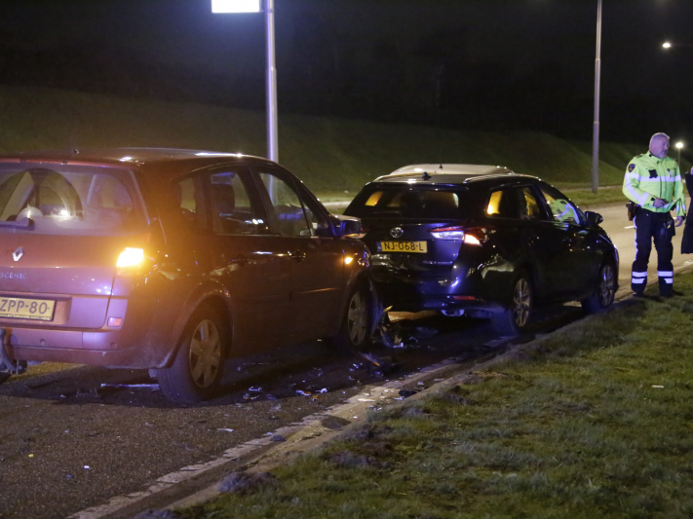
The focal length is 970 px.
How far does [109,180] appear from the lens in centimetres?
634

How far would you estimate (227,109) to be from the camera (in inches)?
2522

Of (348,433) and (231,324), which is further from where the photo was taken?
(231,324)

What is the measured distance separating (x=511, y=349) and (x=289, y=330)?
1998 mm

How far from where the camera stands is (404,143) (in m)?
73.0

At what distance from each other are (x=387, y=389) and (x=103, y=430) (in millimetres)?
2186

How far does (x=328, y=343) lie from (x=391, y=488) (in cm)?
415

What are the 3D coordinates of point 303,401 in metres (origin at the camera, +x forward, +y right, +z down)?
(6.76, -0.30, 0.99)

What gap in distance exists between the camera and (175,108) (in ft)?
196

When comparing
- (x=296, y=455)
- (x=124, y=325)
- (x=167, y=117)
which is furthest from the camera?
(x=167, y=117)

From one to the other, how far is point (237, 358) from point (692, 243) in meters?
5.62

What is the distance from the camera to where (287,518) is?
13.2 feet

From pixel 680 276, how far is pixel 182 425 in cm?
968

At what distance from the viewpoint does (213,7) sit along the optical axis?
13.3 metres

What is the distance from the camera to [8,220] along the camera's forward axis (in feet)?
21.3

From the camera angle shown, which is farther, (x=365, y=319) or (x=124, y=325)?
(x=365, y=319)

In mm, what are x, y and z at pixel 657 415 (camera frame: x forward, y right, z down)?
(5832, 1872, 939)

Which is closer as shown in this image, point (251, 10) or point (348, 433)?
point (348, 433)

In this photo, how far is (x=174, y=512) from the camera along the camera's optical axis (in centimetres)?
411

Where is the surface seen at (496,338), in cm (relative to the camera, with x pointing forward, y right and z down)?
(946, 146, 77)

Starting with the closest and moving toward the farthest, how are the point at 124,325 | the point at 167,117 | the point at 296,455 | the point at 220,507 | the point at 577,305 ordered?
the point at 220,507, the point at 296,455, the point at 124,325, the point at 577,305, the point at 167,117

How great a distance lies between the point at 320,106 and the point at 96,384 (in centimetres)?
7147

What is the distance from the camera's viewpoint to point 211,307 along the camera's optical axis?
6.64 metres
